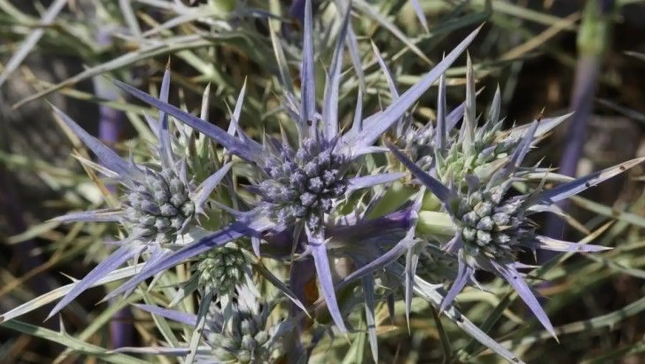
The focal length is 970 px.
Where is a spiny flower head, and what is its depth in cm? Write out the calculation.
Pixel: (140, 199)
Endpoints: (50, 315), (168, 71)
Span in pixels = √((168 - 50)² + (315 - 71)²) = 271 px
Actual span ≈ 4.0 cm
Depth = focal length × actual span / span in pixels = 970 × 4.0 / 271 = 14.3 cm
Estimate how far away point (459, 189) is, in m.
0.148
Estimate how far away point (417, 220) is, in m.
0.149
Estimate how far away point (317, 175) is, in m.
0.143
